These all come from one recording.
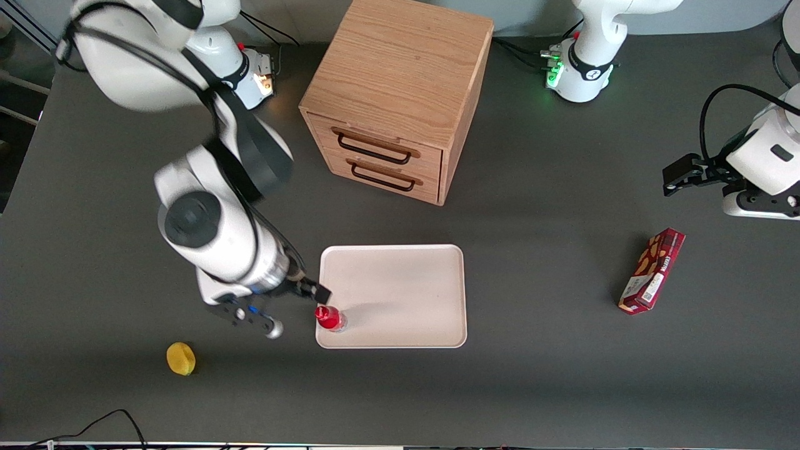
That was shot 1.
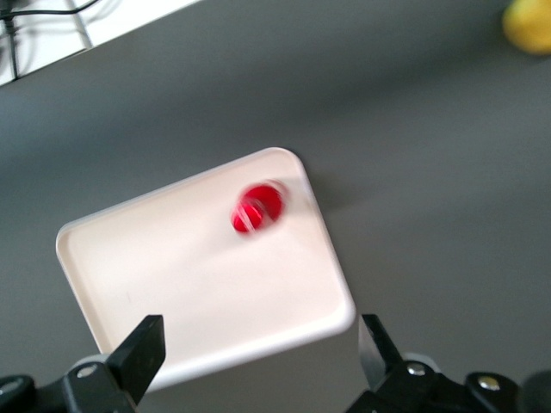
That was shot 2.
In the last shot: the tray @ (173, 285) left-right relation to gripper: left
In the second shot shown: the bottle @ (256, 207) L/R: left
